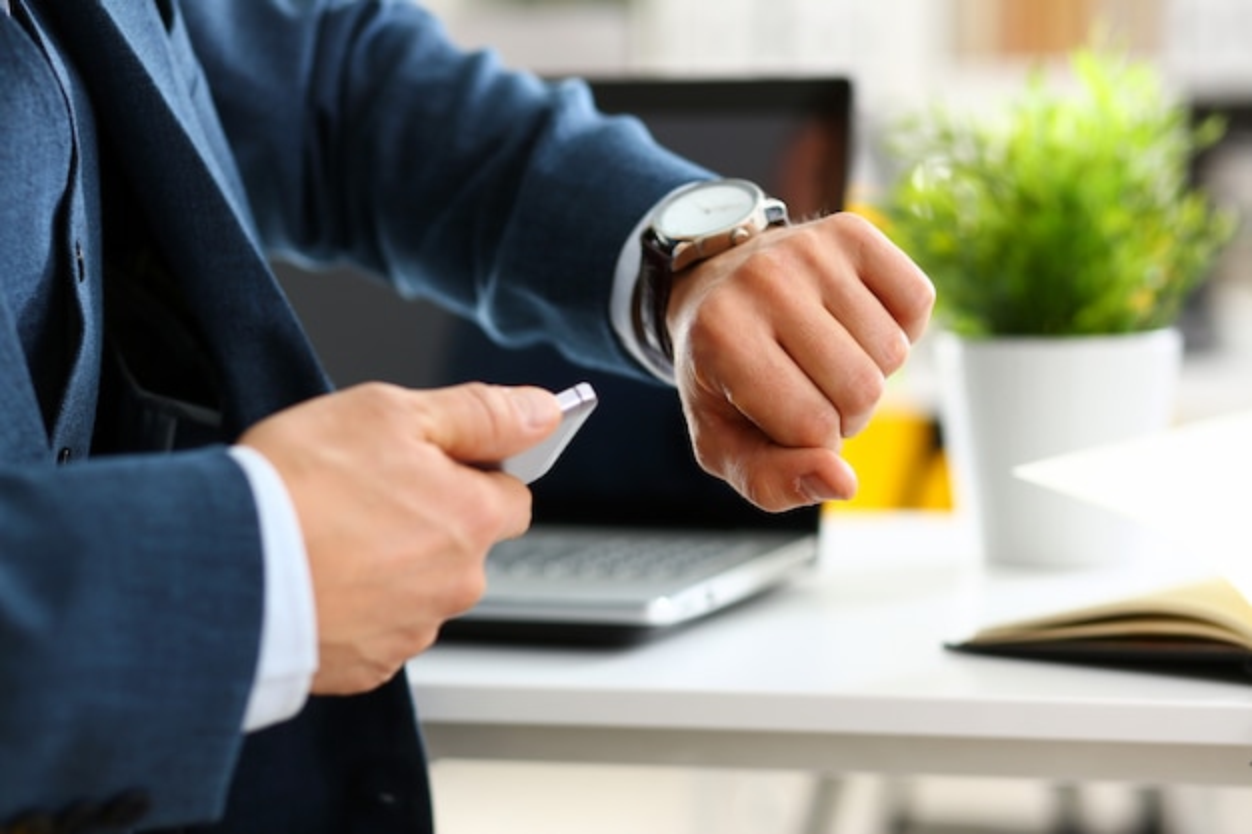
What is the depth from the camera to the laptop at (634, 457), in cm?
124.3
